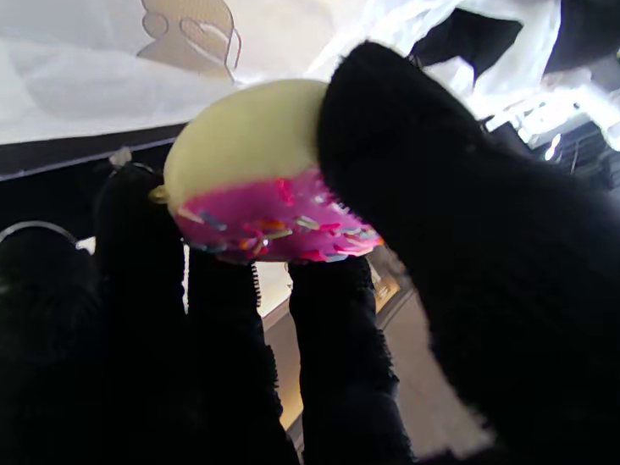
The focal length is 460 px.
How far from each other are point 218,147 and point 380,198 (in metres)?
0.035

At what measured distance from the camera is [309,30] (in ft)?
0.746

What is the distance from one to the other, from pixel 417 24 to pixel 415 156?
0.555 feet

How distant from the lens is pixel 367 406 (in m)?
0.118

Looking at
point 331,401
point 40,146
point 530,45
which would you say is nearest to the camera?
point 331,401

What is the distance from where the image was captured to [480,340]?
0.192 feet

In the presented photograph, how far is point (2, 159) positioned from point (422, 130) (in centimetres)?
14.8

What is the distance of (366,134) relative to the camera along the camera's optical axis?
0.233 feet

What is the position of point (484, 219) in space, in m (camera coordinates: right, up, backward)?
(0.022, 0.002, -0.060)

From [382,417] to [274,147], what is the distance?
0.241ft

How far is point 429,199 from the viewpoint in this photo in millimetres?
64

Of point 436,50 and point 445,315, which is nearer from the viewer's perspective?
point 445,315

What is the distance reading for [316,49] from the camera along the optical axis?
0.234 metres

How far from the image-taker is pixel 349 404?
118 millimetres

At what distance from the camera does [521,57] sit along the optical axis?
0.205 m

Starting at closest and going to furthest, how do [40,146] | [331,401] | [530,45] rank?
[331,401], [40,146], [530,45]

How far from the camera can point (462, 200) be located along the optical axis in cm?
6.2

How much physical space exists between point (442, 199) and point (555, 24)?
0.591ft

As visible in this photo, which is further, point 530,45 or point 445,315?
point 530,45

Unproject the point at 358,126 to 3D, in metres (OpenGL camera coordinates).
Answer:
(0.007, 0.016, -0.072)

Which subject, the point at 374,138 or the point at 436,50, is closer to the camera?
the point at 374,138

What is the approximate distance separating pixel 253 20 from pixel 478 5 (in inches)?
3.83

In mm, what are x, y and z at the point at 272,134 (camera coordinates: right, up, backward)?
(-7, 18, -85)
